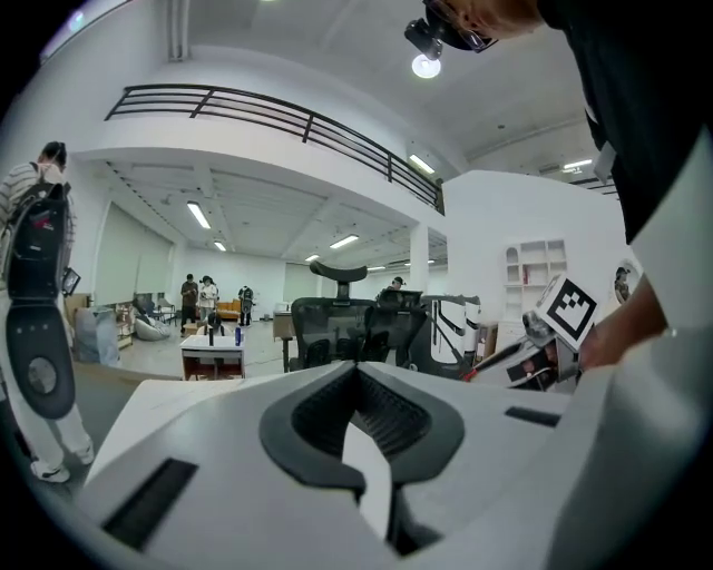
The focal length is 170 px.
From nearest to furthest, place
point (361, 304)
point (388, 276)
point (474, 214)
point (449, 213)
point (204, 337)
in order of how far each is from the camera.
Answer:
point (361, 304) < point (204, 337) < point (474, 214) < point (449, 213) < point (388, 276)

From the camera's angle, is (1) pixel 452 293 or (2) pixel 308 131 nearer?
(2) pixel 308 131

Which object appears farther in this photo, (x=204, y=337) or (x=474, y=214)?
(x=474, y=214)

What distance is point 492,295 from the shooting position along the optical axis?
238.7cm

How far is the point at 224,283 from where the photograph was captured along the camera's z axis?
180.88 inches

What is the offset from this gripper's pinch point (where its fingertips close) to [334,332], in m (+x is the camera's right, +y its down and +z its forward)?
(-0.133, 0.268, 0.906)

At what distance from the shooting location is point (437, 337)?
206.2 cm

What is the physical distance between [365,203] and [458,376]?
2679 mm

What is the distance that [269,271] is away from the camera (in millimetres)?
5311

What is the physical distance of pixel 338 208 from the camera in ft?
9.695

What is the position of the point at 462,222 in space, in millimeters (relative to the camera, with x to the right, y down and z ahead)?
(2161, -1180, 2931)

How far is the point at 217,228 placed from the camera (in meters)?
3.587

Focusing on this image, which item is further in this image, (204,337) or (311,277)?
(311,277)

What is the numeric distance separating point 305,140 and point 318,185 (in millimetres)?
712

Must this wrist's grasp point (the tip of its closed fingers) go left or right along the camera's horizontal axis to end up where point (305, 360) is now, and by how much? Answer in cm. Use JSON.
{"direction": "left", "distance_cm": 31.0}

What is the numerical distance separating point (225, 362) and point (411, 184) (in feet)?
13.891

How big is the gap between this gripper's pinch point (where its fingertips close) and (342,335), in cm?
98.7

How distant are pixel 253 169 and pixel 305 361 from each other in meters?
2.061

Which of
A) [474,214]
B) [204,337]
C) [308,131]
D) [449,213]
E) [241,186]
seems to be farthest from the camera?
[449,213]

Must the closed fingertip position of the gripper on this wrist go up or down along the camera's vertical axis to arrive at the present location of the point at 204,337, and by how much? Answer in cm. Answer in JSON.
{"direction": "down", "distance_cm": 54.0}

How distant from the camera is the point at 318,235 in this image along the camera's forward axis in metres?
4.441

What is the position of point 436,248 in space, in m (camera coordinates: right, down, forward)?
(2.433, -0.963, 4.704)

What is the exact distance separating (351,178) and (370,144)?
1113 mm

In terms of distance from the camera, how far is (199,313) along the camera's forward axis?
3.176 m

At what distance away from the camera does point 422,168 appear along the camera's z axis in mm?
4751

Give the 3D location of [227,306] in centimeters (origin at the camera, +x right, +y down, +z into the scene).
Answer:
(-424.3, 86.7, 481.6)

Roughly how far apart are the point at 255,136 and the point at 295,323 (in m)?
2.026
